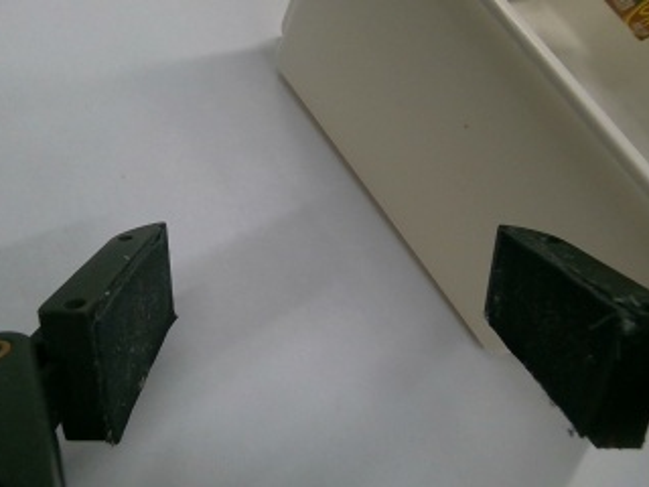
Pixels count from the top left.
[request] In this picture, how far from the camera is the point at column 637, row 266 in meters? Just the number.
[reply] 0.107
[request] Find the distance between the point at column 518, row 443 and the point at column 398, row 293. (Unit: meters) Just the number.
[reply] 0.070
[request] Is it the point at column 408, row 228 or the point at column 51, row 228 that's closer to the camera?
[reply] point at column 51, row 228
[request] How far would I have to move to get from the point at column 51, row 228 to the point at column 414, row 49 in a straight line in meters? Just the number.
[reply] 0.122
